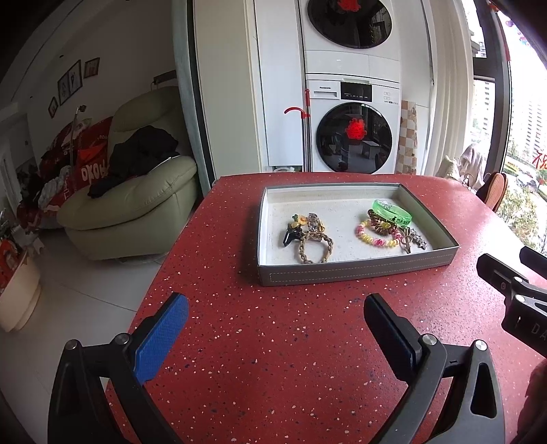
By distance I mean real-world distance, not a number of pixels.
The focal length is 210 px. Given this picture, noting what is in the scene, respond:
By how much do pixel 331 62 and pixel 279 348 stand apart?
1.320m

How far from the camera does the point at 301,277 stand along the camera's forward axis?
0.791 ft

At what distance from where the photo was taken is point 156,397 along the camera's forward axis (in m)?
0.139

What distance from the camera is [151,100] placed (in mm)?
1094

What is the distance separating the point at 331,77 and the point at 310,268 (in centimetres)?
119.6

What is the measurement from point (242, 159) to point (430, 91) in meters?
1.449

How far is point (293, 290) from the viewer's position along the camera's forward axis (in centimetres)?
24.6

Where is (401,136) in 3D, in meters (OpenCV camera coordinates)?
(0.847, -0.652, 1.126)

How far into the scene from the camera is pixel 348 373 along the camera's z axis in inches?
6.20

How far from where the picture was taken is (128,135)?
1.159m

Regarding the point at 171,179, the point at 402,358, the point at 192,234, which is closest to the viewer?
the point at 402,358

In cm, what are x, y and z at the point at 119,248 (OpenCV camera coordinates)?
(-87.0, 8.3, 94.2)

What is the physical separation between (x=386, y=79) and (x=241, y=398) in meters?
1.460

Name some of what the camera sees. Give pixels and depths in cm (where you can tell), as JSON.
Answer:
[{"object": "braided rope bracelet", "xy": [315, 248]}, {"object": "silver star clip", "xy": [418, 239], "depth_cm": 27.9}, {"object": "pink-and-yellow bead bracelet", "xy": [376, 241]}, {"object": "grey tray", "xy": [356, 272], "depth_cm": 23.8}, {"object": "pale green armchair", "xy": [130, 205], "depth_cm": 80.1}, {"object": "black clip", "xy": [291, 236], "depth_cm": 31.0}]

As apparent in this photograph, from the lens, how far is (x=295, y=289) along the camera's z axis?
9.71 inches

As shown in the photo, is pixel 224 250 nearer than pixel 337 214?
Yes

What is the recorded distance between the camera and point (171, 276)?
11.00 inches

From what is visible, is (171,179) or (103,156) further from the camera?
(103,156)
